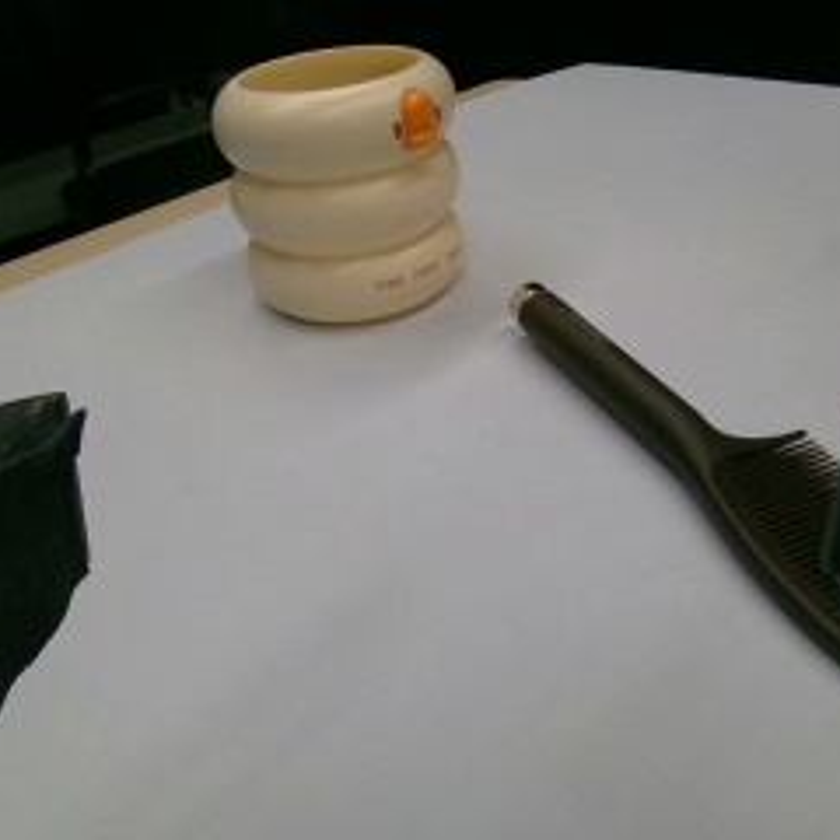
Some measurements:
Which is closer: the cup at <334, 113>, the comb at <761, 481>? The comb, it seems.
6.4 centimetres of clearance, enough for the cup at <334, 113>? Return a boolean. False
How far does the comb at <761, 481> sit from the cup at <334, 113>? About 19.8 centimetres.
